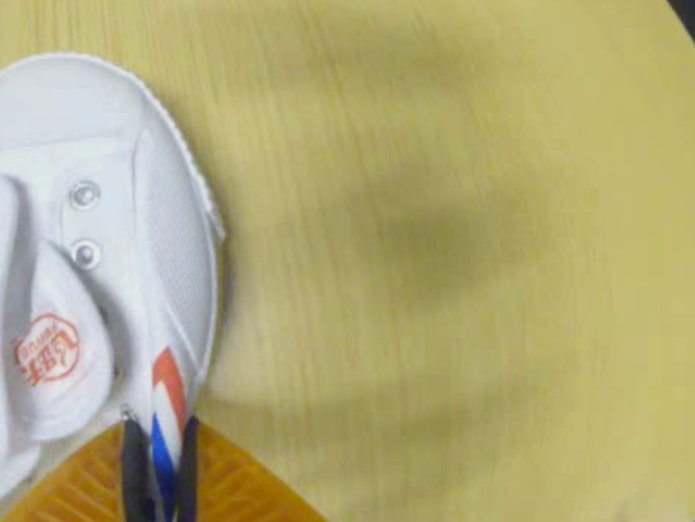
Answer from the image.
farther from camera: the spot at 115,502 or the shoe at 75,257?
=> The shoe at 75,257 is further.
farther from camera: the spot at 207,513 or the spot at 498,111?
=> The spot at 498,111 is further.
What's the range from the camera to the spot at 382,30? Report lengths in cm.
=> Estimated at 21.6 centimeters.
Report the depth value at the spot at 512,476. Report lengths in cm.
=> About 21.5 centimeters.
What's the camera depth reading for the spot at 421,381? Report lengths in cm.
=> I'd estimate 20.4 centimeters.
